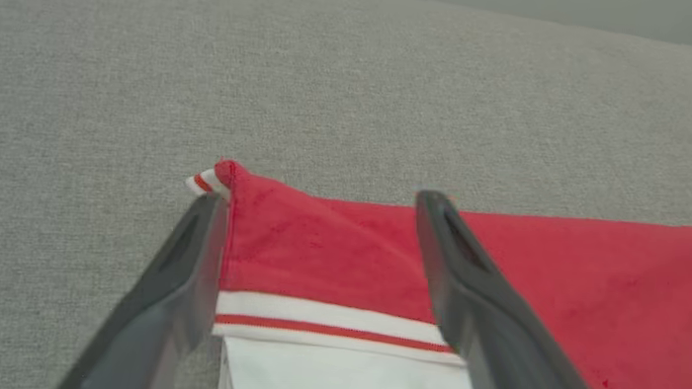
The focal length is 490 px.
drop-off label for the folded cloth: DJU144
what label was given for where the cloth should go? the cloth should go to the spot labelled DJU144.
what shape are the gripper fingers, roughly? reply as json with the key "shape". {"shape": "long and tapered"}
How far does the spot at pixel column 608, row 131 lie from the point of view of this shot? Around 36.9cm.
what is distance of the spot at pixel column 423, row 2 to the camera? Around 44.7cm.
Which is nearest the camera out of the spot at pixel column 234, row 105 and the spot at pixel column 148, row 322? The spot at pixel column 148, row 322.
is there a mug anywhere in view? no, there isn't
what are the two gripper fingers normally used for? grasping and holding things
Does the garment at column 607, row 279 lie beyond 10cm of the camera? Yes.
